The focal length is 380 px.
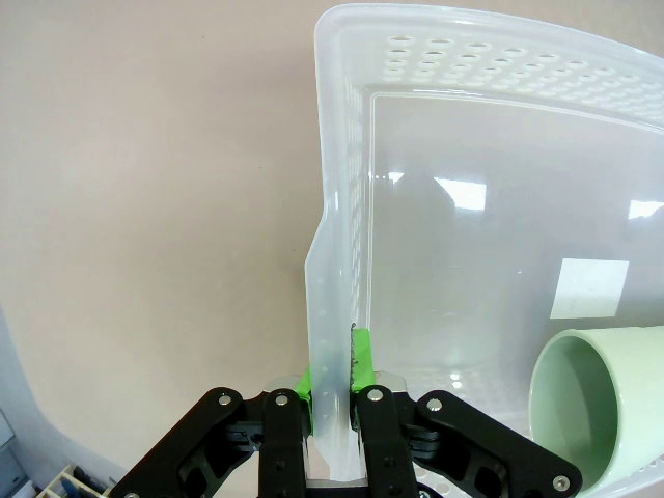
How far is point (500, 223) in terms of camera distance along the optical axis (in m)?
0.202

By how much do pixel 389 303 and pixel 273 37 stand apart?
0.174m

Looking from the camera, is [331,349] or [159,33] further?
[159,33]

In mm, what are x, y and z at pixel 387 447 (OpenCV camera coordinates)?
(14, 48, 85)

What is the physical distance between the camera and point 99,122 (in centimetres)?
23.2

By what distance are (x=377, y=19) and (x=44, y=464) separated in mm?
835

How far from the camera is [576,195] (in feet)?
0.617

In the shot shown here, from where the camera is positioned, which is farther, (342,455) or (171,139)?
(171,139)

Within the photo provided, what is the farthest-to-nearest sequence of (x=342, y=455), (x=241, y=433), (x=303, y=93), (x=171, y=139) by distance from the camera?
1. (x=171, y=139)
2. (x=303, y=93)
3. (x=342, y=455)
4. (x=241, y=433)

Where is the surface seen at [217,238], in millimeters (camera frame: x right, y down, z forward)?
(-75, -11, 237)

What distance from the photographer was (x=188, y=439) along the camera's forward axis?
0.089 metres

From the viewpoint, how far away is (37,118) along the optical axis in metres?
0.244

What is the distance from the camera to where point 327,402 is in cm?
11.9

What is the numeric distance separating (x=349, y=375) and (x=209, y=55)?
0.198 m

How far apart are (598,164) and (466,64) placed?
0.376 ft

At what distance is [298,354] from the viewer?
0.251m

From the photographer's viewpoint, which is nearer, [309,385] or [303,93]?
[309,385]

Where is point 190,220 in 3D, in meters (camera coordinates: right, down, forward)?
(-0.094, -0.023, 0.238)

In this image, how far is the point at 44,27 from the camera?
0.216 m

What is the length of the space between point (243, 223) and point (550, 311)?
0.675 feet

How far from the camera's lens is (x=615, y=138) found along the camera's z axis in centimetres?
17.0

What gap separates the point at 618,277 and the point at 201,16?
12.51 inches

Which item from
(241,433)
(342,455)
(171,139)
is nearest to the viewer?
(241,433)
